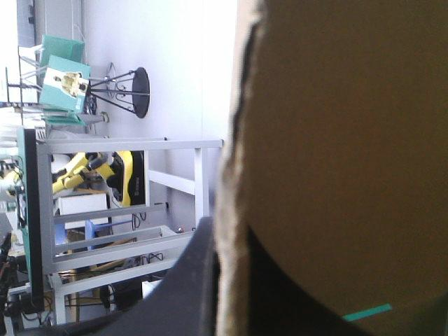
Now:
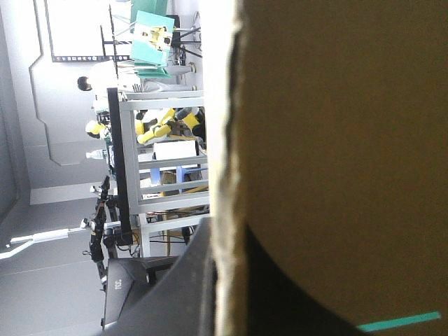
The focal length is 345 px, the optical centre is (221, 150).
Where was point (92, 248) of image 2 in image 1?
out of view
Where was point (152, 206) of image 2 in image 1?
[67, 263]
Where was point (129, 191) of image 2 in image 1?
[43, 246]
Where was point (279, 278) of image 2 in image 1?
on the gripper
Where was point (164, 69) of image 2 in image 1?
[77, 116]
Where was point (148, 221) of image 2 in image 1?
[63, 282]
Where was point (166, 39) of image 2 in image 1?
[81, 85]
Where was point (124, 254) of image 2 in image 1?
[32, 324]
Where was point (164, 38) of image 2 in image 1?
[79, 84]
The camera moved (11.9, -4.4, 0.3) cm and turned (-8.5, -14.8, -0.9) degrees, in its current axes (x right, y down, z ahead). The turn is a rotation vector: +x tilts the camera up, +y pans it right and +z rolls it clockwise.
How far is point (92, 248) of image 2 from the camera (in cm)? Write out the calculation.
Match in image 1: out of view, so can't triangulate
Depth ≈ 223.8 cm
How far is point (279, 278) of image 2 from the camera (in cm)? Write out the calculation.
Match in image 1: it moves with the camera, so can't triangulate
Depth ≈ 7.8 cm
